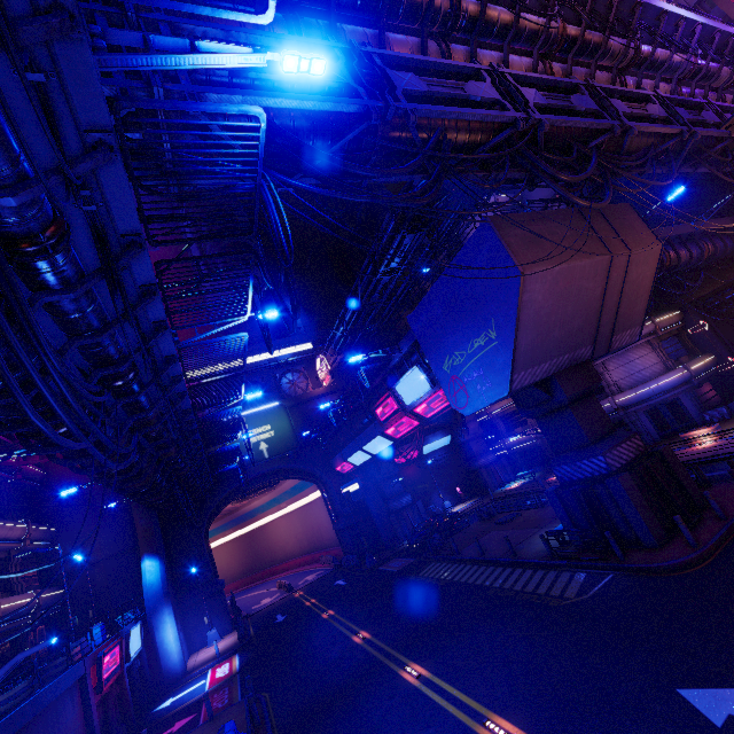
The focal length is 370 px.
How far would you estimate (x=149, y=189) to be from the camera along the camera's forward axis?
656cm

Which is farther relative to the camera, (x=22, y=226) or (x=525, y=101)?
(x=525, y=101)

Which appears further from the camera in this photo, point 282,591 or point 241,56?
point 282,591

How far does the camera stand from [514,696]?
9.89 m

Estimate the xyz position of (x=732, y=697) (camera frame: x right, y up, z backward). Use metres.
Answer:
(7.24, -6.56, -7.28)

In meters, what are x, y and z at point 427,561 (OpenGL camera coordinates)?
(4.38, -14.15, -26.72)

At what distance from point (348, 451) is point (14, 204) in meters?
31.6

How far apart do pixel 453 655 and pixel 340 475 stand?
1098 inches

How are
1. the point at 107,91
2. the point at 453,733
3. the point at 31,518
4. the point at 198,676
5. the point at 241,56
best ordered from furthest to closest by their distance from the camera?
the point at 31,518
the point at 198,676
the point at 453,733
the point at 107,91
the point at 241,56

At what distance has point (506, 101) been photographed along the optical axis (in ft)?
35.9

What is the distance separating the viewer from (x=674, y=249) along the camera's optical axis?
22062mm

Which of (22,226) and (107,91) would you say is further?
(107,91)

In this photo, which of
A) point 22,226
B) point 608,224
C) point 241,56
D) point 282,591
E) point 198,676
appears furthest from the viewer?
point 282,591

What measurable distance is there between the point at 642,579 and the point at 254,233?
1637cm

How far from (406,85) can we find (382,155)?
1686 mm

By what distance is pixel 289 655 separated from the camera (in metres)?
20.4

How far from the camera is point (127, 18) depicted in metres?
7.13

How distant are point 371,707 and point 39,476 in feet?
104

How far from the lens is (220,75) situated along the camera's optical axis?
24.5 feet

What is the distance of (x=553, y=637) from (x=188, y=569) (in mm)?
31625

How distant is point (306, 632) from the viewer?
23.0m

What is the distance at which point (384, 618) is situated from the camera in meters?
19.5

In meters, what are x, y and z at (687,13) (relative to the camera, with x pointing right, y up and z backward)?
(14.04, 15.50, -16.08)
